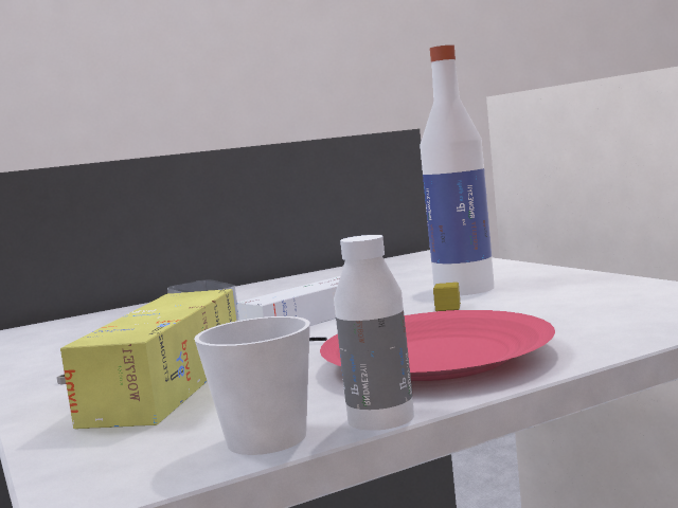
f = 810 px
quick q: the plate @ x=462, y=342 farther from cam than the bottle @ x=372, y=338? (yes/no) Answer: Yes.
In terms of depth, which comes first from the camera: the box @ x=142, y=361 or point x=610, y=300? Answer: The box @ x=142, y=361.
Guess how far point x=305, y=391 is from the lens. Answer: Approx. 55.9 centimeters.
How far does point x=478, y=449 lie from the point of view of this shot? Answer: Approx. 252.8 centimeters.
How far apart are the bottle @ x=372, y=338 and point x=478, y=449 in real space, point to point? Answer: Approx. 209.1 centimeters.
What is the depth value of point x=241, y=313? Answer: Approx. 90.3 centimeters.
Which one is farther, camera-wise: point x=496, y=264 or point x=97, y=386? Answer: Point x=496, y=264.
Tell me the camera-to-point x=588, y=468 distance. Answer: Approx. 135.1 centimeters.
